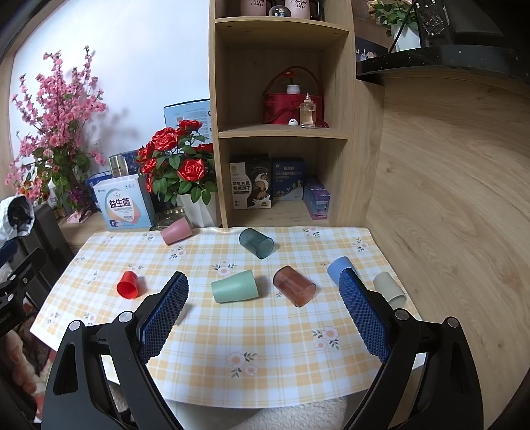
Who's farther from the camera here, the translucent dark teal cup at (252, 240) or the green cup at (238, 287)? translucent dark teal cup
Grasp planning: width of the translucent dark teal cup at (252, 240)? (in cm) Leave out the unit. 6.5
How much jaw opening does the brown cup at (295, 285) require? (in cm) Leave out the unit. 6.2
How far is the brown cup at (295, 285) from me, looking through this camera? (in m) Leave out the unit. 0.440
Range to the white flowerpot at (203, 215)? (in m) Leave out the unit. 0.720
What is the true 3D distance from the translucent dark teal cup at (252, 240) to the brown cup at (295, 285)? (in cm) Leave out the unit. 21.8
